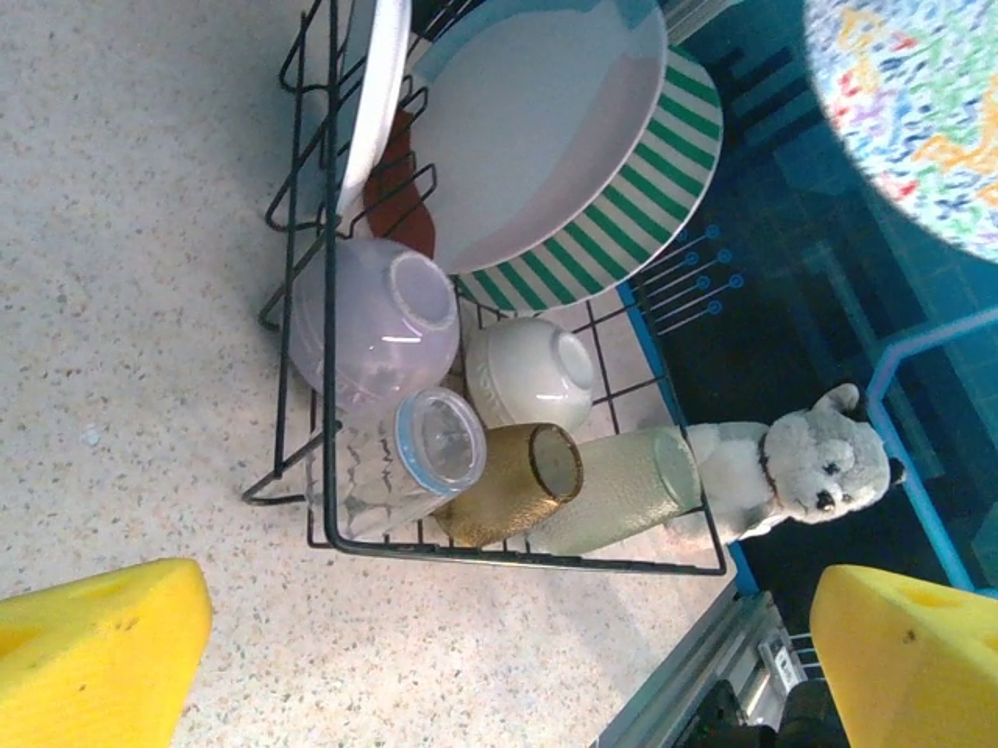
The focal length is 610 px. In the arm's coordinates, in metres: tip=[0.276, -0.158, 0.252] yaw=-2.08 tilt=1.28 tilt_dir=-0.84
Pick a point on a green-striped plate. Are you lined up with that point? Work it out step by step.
Green-striped plate: at (652, 195)
Spot straight below the gripper: (35, 734)
Error right in the image ≈ 0.192 m
Error up in the image ≈ 0.335 m
Image right, in the arm's axes = (cos(yaw), sin(yaw)) = (cos(-2.08), sin(-2.08)) = (-0.487, -0.873)
Image up, in the arm's axes = (-sin(yaw), cos(yaw)) = (0.873, -0.487)
Move = error right * image right + error up * image up = 0.192 * (-0.487, -0.873) + 0.335 * (0.873, -0.487) = (0.199, -0.331) m
Goal = tip + move = (0.276, -0.158) + (0.199, -0.331) = (0.475, -0.489) m
Distance to move = sqrt(0.199^2 + (-0.331)^2) = 0.386 m
Lined up (within 0.02 m)? 0.386 >= 0.02, so no
